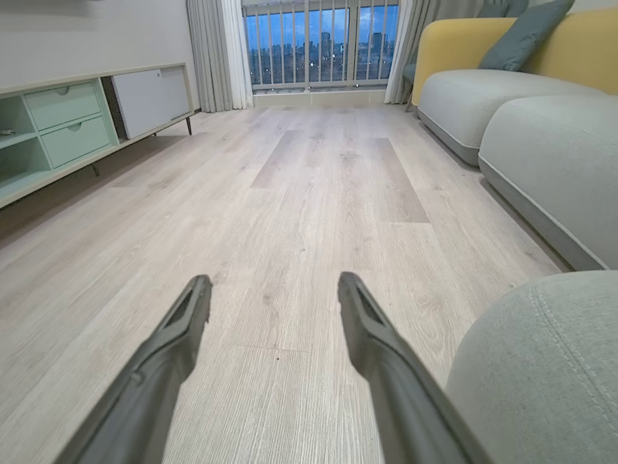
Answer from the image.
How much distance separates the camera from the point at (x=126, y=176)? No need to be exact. 1.7 meters or so.
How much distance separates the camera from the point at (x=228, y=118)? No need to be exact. 3.1 meters or so.
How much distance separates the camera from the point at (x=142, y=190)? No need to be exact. 1.5 meters or so.
